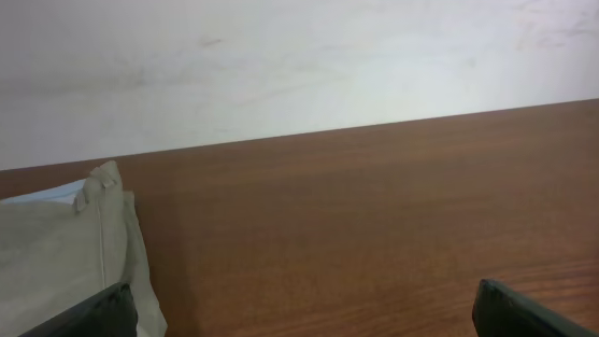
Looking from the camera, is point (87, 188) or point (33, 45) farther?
point (33, 45)

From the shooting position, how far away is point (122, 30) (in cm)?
53.5

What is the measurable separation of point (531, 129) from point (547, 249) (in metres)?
0.322

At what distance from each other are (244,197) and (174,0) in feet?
1.031

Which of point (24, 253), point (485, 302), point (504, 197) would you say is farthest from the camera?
point (504, 197)

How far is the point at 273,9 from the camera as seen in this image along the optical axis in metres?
0.546

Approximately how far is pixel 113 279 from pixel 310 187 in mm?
266

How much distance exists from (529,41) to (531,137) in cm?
19.4

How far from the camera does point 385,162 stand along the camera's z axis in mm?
520

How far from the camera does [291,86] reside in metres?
0.604

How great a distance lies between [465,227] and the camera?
1.233ft

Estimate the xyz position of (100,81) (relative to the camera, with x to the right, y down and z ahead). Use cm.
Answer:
(-31.7, -13.9, 56.4)

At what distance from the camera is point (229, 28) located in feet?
1.806

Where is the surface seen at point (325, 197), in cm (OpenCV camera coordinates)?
(3.4, 3.8, 45.0)

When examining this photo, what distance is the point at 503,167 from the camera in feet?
1.586

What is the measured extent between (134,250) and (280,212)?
0.166m

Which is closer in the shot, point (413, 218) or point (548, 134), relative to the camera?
point (413, 218)

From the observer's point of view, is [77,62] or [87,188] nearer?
[87,188]

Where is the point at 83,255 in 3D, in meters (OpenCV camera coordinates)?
(-0.174, 0.070, 0.281)

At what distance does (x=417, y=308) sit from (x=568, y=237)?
19.4 centimetres

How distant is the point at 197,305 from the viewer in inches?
12.27

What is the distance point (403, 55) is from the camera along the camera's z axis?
60.4 cm

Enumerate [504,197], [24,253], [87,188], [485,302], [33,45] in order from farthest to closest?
[33,45] > [504,197] > [87,188] > [24,253] > [485,302]
